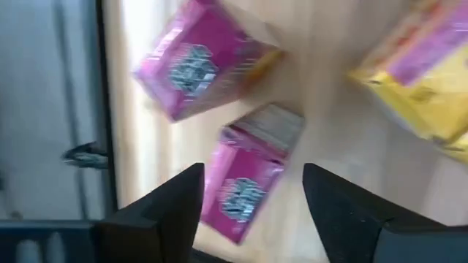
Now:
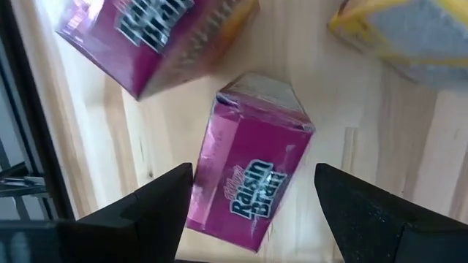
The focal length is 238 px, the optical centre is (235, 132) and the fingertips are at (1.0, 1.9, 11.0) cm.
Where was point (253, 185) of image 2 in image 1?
[239, 195]
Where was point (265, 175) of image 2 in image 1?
[249, 190]
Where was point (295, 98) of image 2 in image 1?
[292, 134]
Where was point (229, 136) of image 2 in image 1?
[229, 159]
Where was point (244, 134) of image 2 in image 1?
[239, 159]
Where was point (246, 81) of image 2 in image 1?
[260, 114]
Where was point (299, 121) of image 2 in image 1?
[278, 157]
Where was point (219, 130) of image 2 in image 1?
[222, 152]
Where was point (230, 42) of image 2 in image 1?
[259, 77]
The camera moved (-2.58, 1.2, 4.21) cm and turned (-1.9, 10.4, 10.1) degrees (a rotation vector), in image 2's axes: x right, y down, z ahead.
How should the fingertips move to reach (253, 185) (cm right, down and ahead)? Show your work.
In image 1: (239, 195)
Lens distortion: small
With the camera's turn undone = (239, 195) rotated by (1.9, -10.4, -10.1) degrees = (206, 189)
Parallax in x = 206 - 253 = -47 px
Pixels from centre = 206 - 235 = -29 px
Depth = (focal length · move right - pixels from centre · move ahead) / parallax = (238 · (-2.58) - (-29) · 4.21) / (-47) = (-614.04 - (-122.09)) / (-47) = -491.95 / (-47) = 10.5 cm
Right of the camera = (x - centre x) · depth / focal length = (253 - 235) · 10.5 / 238 = 0.8 cm
Down from the camera = (y - centre y) · depth / focal length = (185 - 132) · 10.5 / 238 = 2.3 cm
Offset = (right, down, depth) - fingertips = (0.8, 2.3, 10.5) - (1.0, 1.9, 11.0) = (-0.2, 0.4, -0.5) cm
Between the fingers? yes
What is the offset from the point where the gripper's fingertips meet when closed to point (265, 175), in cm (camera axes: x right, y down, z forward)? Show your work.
In image 1: (249, 190)
Lens distortion: small
With the camera's turn undone = (249, 190) rotated by (1.9, -10.4, -10.1) degrees = (215, 182)
Parallax in x = 215 - 265 = -50 px
Pixels from centre = 215 - 235 = -20 px
Depth = (focal length · move right - pixels from centre · move ahead) / parallax = (238 · (-2.58) - (-20) · 4.21) / (-50) = (-614.04 - (-84.2)) / (-50) = -529.84 / (-50) = 10.6 cm
Right of the camera = (x - centre x) · depth / focal length = (265 - 235) · 10.6 / 238 = 1.3 cm
Down from the camera = (y - centre y) · depth / focal length = (175 - 132) · 10.6 / 238 = 1.9 cm
Offset = (right, down, depth) - fingertips = (1.3, 1.9, 10.6) - (1.0, 1.9, 11.0) = (0.3, 0.0, -0.4) cm
Between the fingers? yes
